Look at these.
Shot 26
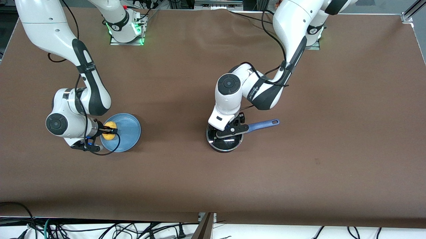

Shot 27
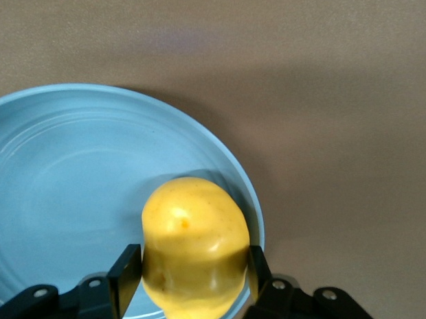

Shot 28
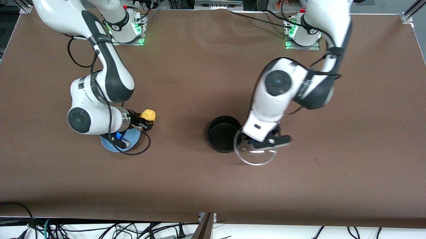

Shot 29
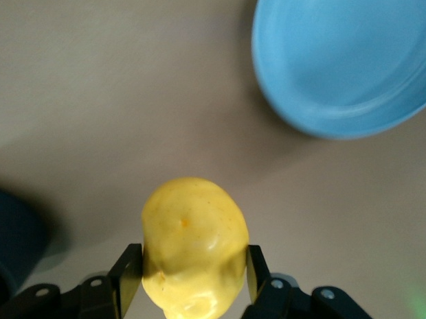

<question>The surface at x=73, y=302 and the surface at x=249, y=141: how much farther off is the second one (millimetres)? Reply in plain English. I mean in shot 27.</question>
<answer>The gap is 64 millimeters.</answer>
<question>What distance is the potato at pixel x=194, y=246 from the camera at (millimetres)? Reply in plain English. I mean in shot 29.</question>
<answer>137 millimeters, roughly.</answer>
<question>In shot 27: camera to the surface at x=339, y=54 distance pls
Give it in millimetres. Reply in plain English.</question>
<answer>Estimated at 157 millimeters.</answer>
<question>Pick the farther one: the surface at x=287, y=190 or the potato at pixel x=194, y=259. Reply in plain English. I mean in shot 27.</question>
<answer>The surface at x=287, y=190, I'd say.</answer>
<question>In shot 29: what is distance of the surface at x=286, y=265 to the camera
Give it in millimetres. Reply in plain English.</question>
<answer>Roughly 395 millimeters.</answer>
